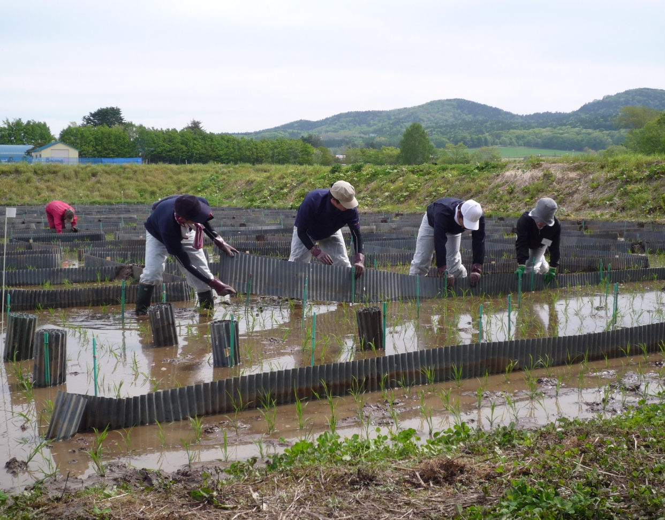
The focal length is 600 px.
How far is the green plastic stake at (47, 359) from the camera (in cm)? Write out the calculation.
Edge pixels: (45, 332), (48, 386)
Real size: about 35.7 cm
Size in pixels = sqrt((48 - 45)^2 + (386 - 332)^2) = 54 px
Depth = focal length * real size / size in pixels = 600 * 35.7 / 54 = 396.7 cm
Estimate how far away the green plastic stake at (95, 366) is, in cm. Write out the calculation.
Edge pixels: (93, 337), (96, 396)
Real size: about 35.3 cm
Size in pixels = sqrt((96 - 93)^2 + (396 - 337)^2) = 59 px
Depth = focal length * real size / size in pixels = 600 * 35.3 / 59 = 359.0 cm
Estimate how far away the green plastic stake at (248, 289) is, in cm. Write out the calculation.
Edge pixels: (250, 272), (246, 308)
Real size: about 39.7 cm
Size in pixels = sqrt((250 - 246)^2 + (308 - 272)^2) = 36 px
Depth = focal length * real size / size in pixels = 600 * 39.7 / 36 = 661.7 cm
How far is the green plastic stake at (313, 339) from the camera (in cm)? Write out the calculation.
Edge pixels: (314, 312), (312, 366)
Real size: about 38.7 cm
Size in pixels = sqrt((314 - 312)^2 + (366 - 312)^2) = 54 px
Depth = focal length * real size / size in pixels = 600 * 38.7 / 54 = 430.0 cm
